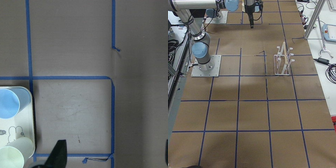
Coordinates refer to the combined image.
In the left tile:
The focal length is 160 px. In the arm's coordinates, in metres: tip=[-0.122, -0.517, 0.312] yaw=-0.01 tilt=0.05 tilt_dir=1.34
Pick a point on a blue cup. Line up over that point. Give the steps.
Blue cup: at (6, 103)
Spot straight below the gripper: (109, 97)
Gap right in the image ~ -0.285 m
Gap up in the image ~ -0.008 m
Image right, in the arm's axes = (cos(yaw), sin(yaw)) = (cos(-0.01), sin(-0.01)) = (1.000, -0.010)
Image up, in the arm's axes = (-sin(yaw), cos(yaw)) = (0.010, 1.000)
Move = gap right * image right + gap up * image up = -0.285 * (1.000, -0.010) + (-0.008) * (0.010, 1.000) = (-0.285, -0.005) m
New position = tip + move = (-0.122, -0.517) + (-0.285, -0.005) = (-0.407, -0.522) m
Distance to move = sqrt((-0.285)**2 + (-0.005)**2) = 0.285 m
Lined up before the move (within 0.02 m)? 0.285 >= 0.02, so no
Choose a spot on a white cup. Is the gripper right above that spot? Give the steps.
White cup: at (12, 157)
Spot straight below the gripper: (109, 97)
Gap right in the image ~ -0.282 m
Gap up in the image ~ -0.166 m
Image right, in the arm's axes = (cos(yaw), sin(yaw)) = (cos(-0.01), sin(-0.01)) = (1.000, -0.010)
Image up, in the arm's axes = (-sin(yaw), cos(yaw)) = (0.010, 1.000)
Move = gap right * image right + gap up * image up = -0.282 * (1.000, -0.010) + (-0.166) * (0.010, 1.000) = (-0.284, -0.163) m
New position = tip + move = (-0.122, -0.517) + (-0.284, -0.163) = (-0.406, -0.680) m
Distance to move = sqrt((-0.284)**2 + (-0.163)**2) = 0.327 m
Lined up (within 0.02 m)? 0.327 >= 0.02, so no
